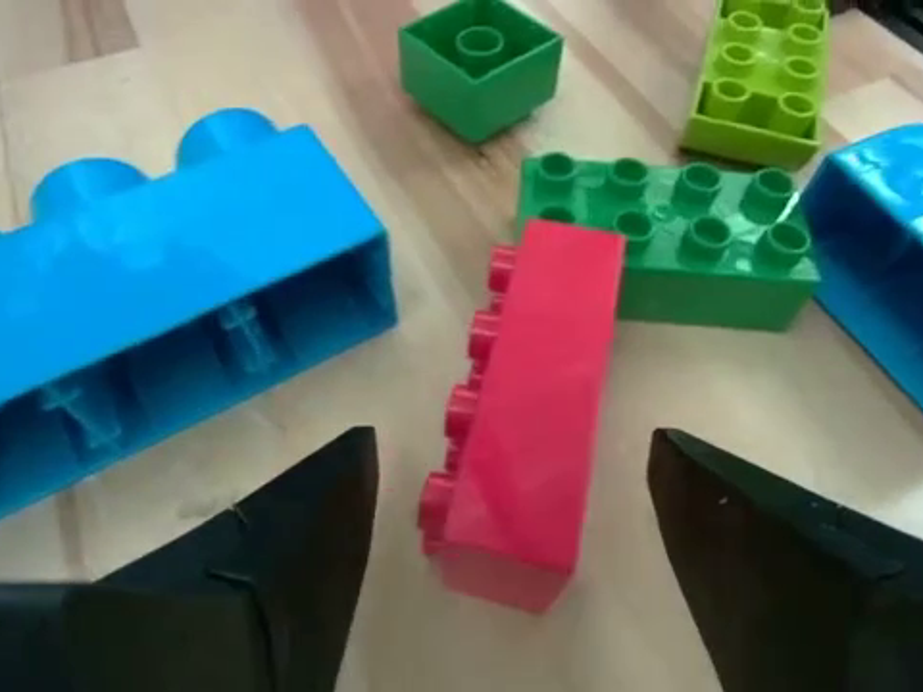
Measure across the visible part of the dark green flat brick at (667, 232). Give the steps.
Actual size: about 3.6 cm
Edges: (661, 322), (673, 167)
Size in the image = sqrt((673 - 661)^2 + (322 - 167)^2) = 155 px
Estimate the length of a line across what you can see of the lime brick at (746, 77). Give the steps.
Actual size: about 3.1 cm
Edges: (701, 73), (823, 86)
Size in the image = sqrt((823 - 701)^2 + (86 - 73)^2) = 123 px
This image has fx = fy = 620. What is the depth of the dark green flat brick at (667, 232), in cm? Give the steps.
Depth = focal length * actual size / size in the image = 620 * 3.6 / 155 = 14.4 cm
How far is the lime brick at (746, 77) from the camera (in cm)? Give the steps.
Depth = focal length * actual size / size in the image = 620 * 3.1 / 123 = 15.6 cm
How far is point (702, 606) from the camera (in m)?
0.09
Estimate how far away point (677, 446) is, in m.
0.10
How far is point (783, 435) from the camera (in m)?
0.13
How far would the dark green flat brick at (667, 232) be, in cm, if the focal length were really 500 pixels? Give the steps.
Depth = focal length * actual size / size in the image = 500 * 3.6 / 155 = 11.6 cm
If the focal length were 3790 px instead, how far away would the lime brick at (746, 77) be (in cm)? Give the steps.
Depth = focal length * actual size / size in the image = 3790 * 3.1 / 123 = 95.5 cm
